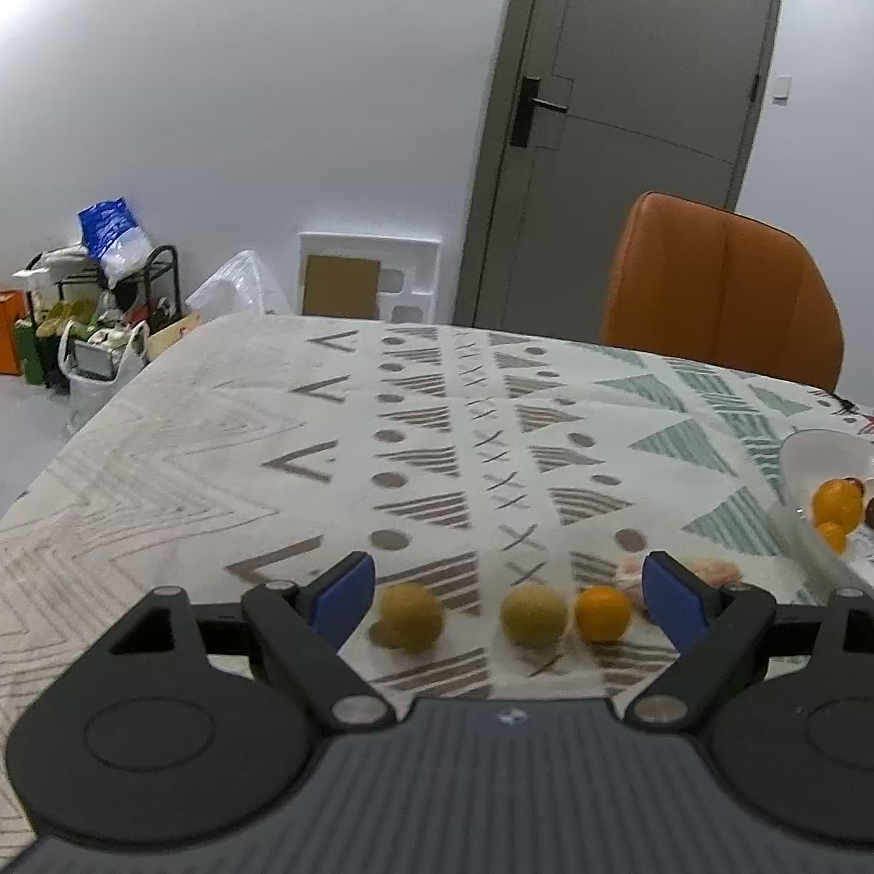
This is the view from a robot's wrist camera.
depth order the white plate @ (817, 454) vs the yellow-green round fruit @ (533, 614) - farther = white plate
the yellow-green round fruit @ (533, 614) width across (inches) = 1
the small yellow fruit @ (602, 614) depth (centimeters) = 21
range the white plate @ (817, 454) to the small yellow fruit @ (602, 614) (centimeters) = 24
